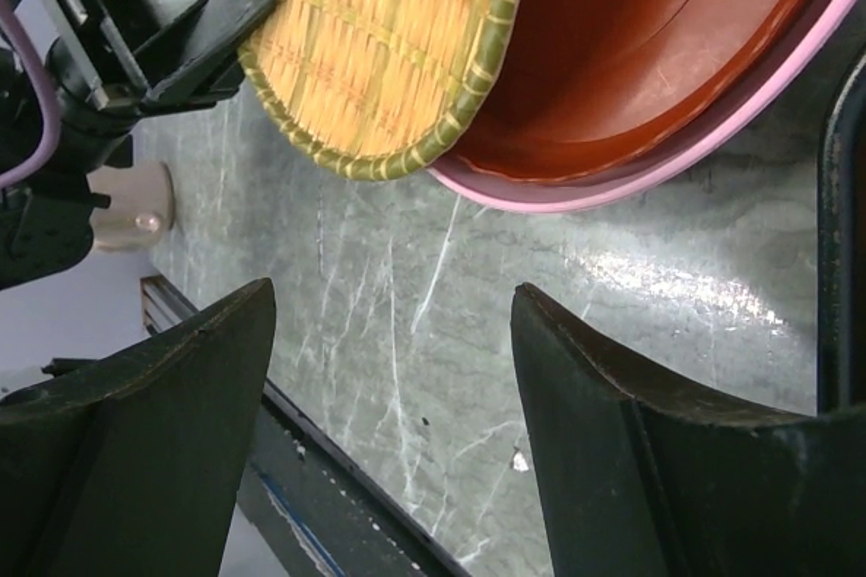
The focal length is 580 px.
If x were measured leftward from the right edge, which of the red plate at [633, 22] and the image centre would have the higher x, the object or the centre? the centre
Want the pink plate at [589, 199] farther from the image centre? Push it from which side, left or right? left
